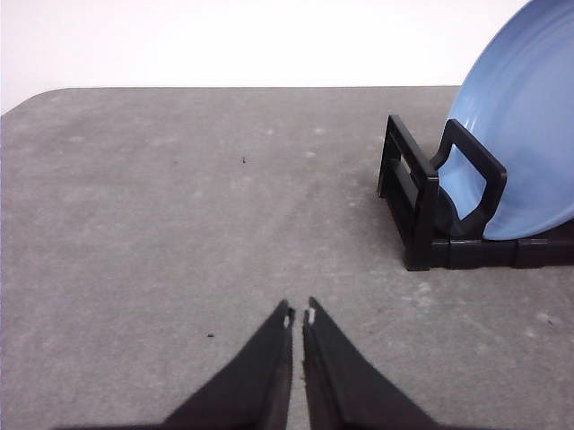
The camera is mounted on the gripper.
depth of the blue plate seen at column 526, row 133
Measure in inches.
13 inches
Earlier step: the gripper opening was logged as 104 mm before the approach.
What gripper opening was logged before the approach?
The gripper opening was logged as 104 mm.
Work out how far the surface at column 540, row 93 is from the camera's viewpoint. Measure in inches.
13 inches
Tell me the distance from the camera to the surface at column 80, row 170. Measure in inches.
17 inches
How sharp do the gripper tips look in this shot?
Somewhat blurry
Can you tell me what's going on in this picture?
A light blue plate leans in a black rack on a speckled grey surface, with dark gripper fingers reaching in from the bottom edge.
Out of the surface at column 204, row 54 and the surface at column 357, row 176, which one is the farther away?
The surface at column 204, row 54
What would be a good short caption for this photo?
Blue plate in a black rack
